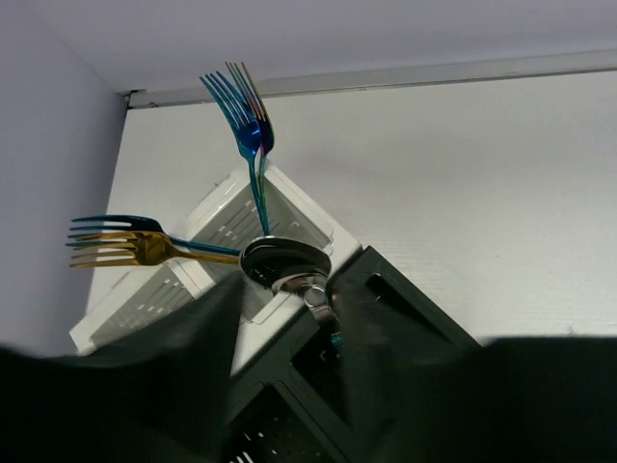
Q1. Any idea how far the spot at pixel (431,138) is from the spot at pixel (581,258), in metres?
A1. 0.175 m.

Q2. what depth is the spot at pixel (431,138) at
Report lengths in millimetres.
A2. 386 mm.

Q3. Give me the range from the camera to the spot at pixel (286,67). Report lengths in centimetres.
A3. 44.3 cm.

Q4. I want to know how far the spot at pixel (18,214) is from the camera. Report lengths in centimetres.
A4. 37.7 cm.

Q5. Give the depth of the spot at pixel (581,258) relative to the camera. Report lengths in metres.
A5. 0.325 m.

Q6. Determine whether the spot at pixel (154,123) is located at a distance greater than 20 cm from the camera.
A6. Yep.

